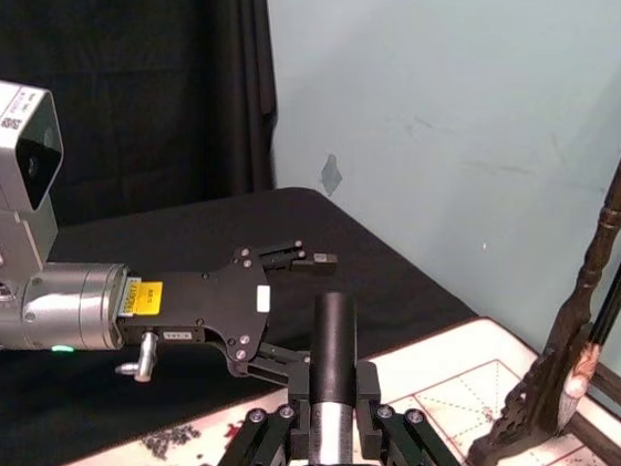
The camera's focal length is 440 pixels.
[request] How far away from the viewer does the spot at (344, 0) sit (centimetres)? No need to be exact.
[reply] 63 centimetres
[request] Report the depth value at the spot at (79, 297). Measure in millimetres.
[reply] 264 millimetres
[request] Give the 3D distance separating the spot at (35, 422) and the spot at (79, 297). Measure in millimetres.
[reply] 174 millimetres
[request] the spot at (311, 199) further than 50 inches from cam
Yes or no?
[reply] no
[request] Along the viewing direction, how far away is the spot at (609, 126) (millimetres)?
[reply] 345 millimetres
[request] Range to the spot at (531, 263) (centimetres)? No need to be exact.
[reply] 43 centimetres
